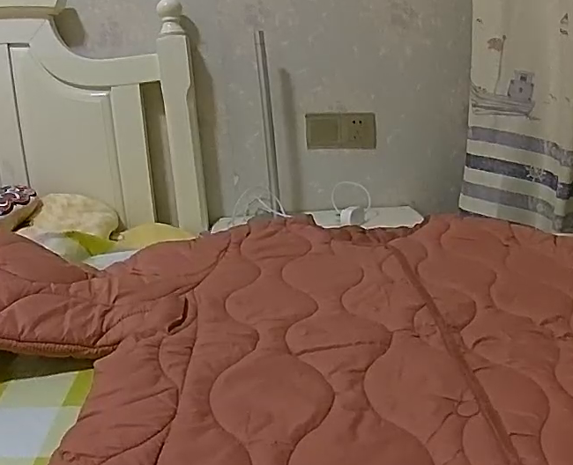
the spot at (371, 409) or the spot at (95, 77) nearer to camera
spot at (371, 409)
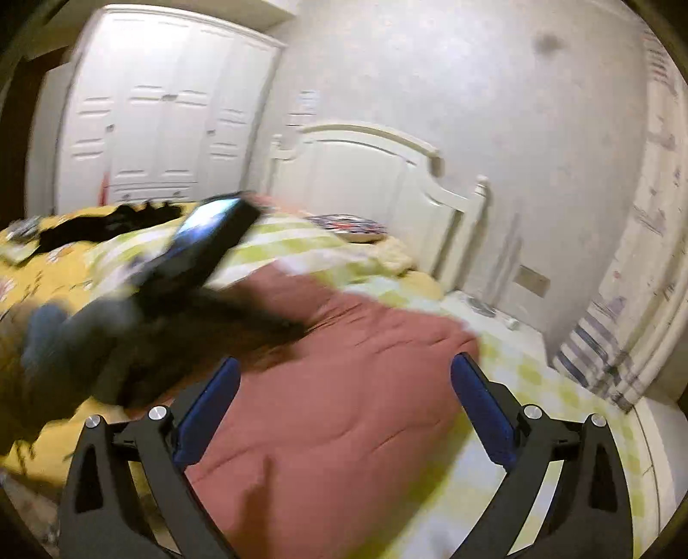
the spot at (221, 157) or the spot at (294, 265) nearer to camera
spot at (294, 265)
